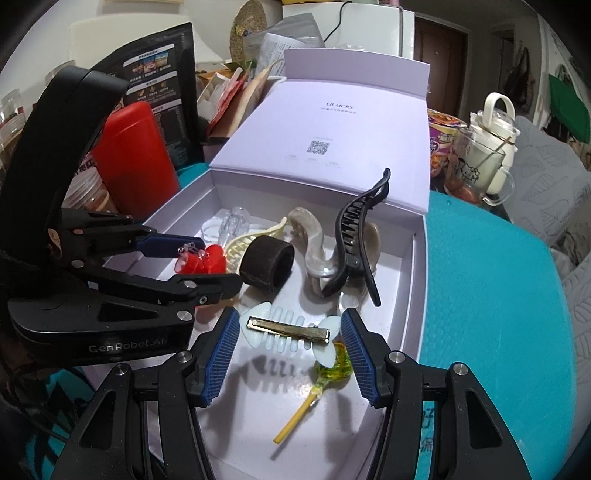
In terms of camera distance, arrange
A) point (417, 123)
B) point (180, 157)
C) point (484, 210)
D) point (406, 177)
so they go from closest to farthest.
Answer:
point (406, 177) < point (417, 123) < point (484, 210) < point (180, 157)

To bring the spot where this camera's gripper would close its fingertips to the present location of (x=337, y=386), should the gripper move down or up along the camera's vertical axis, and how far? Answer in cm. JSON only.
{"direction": "down", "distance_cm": 5.4}

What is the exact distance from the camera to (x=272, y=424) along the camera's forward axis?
11.6cm

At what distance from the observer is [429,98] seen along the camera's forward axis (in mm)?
2386

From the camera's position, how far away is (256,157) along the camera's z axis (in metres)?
0.22

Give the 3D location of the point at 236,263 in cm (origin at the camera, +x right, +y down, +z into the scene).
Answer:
(-4.3, 0.9, 17.6)

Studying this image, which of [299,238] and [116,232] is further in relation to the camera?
[299,238]

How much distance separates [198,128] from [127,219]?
237 millimetres

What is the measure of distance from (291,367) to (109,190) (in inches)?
12.03

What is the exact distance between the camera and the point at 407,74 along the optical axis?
21.5cm

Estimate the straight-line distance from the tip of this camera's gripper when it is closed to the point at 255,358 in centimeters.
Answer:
5.1

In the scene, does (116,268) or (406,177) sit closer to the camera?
(116,268)

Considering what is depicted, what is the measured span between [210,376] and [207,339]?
0.02 metres

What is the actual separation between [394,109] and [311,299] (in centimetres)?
24.3

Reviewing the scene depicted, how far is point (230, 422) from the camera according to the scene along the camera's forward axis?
0.12m

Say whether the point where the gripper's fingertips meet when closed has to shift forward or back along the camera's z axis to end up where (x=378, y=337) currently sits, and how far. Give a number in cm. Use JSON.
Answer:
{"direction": "back", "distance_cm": 3.9}

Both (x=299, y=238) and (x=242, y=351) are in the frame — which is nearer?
(x=242, y=351)

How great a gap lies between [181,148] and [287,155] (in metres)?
0.21

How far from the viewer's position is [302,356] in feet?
0.49

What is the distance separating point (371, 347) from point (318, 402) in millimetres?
74

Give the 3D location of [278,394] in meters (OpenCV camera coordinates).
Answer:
(-0.008, 0.095, 0.131)

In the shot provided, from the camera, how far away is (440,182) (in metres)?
0.31

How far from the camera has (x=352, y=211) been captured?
154 mm

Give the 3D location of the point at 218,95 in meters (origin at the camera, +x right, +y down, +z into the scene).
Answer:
(-0.115, -0.251, 0.288)

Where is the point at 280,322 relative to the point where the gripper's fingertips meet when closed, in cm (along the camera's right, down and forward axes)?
(-0.7, 0.2, -0.9)

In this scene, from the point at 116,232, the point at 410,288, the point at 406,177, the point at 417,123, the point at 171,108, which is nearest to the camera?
the point at 116,232

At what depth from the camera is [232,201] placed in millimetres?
245
